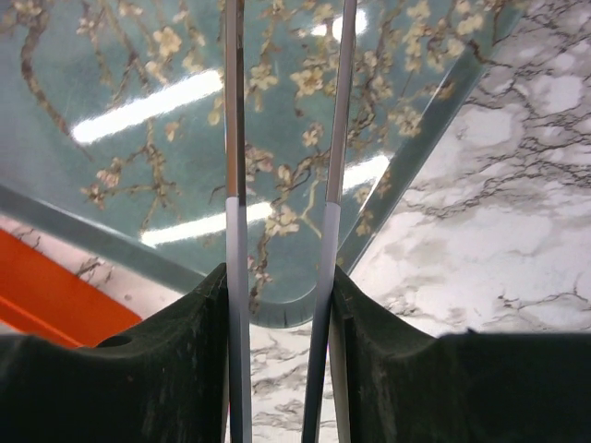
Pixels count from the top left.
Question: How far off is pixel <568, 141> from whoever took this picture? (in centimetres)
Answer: 22.4 cm

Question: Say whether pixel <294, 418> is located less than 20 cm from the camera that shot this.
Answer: no

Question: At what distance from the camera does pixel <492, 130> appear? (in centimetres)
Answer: 22.4 cm

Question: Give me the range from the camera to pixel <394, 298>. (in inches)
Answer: 11.0 in

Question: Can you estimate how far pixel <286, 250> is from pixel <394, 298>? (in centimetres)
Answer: 9.3 cm

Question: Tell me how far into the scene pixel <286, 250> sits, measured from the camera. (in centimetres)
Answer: 26.1 cm

